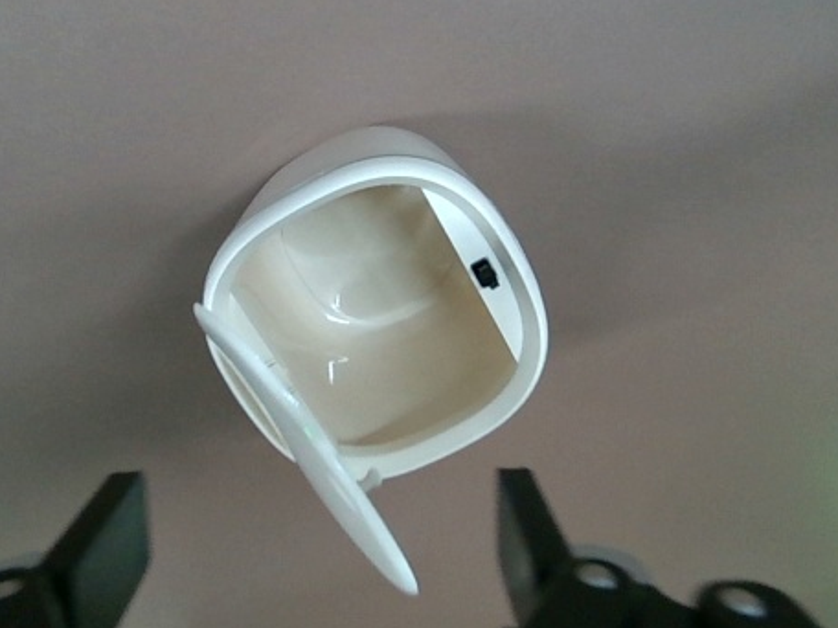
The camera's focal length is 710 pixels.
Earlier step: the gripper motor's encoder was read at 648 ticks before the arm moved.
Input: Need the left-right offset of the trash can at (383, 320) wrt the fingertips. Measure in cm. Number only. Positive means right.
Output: 1.5
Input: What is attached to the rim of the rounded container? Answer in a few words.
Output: a flipped-open lid
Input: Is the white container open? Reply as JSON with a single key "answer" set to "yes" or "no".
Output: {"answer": "yes"}
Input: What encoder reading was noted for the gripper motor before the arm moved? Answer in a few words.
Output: 648 ticks
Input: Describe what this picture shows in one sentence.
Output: A white, rounded container with its lid open and nothing inside sits on a plain brownish-grey surface, with dark gripper fingers at the bottom of the view.
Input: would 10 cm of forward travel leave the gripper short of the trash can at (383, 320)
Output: Yep.
